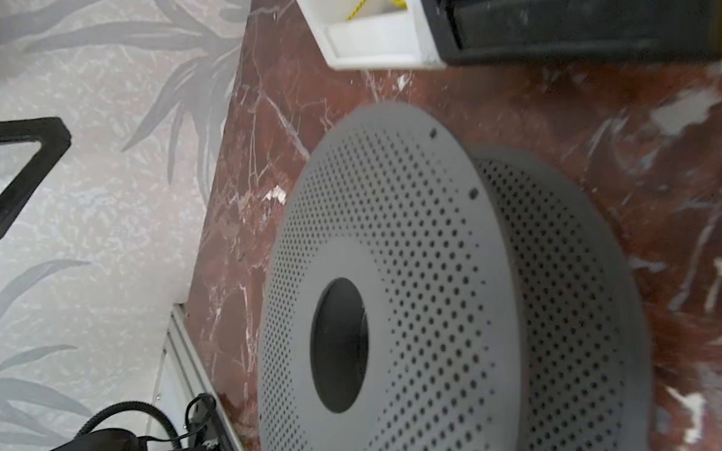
I'm trying to tell which is farther from the camera, the surface at (599, 250) or the surface at (460, 448).
Answer:
That would be the surface at (599, 250).
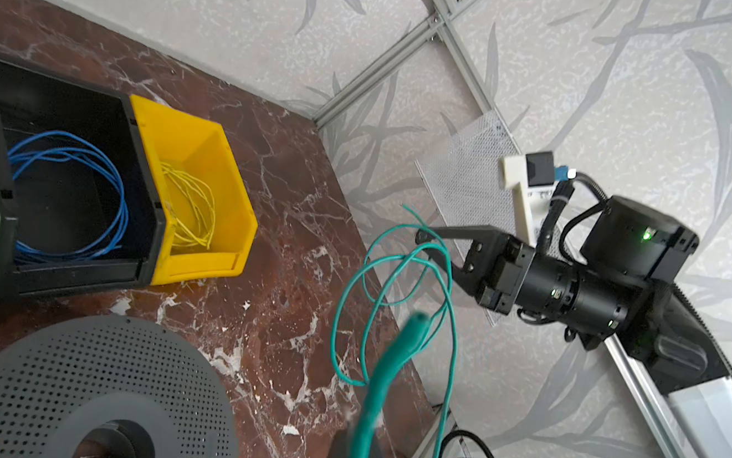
I'm trying to tell which is farther from the camera, the surface at (192, 19) or the surface at (139, 428).
Answer:
That would be the surface at (192, 19).
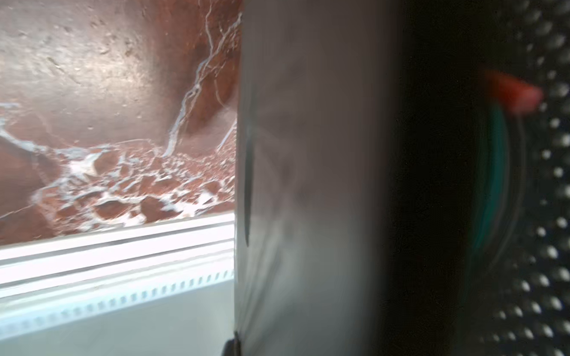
I'm trying to tell which is farther from the camera, the surface at (115, 109) or the surface at (115, 344).
Answer:
That would be the surface at (115, 344).
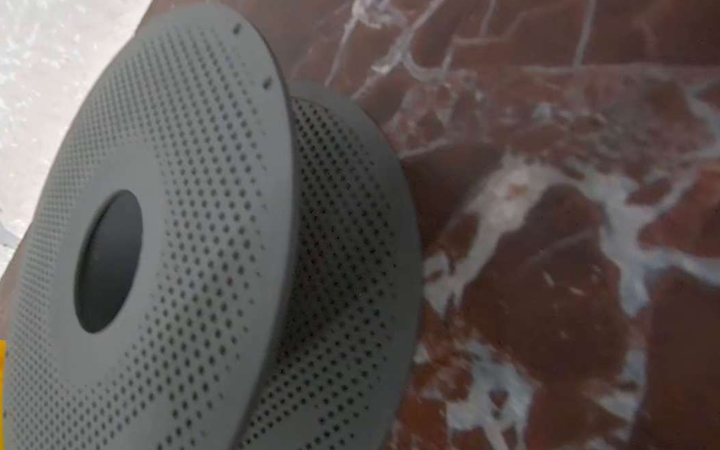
I'm trying to tell which is farther from the camera, the surface at (472, 97) or the surface at (263, 172).
Answer:
That would be the surface at (472, 97).
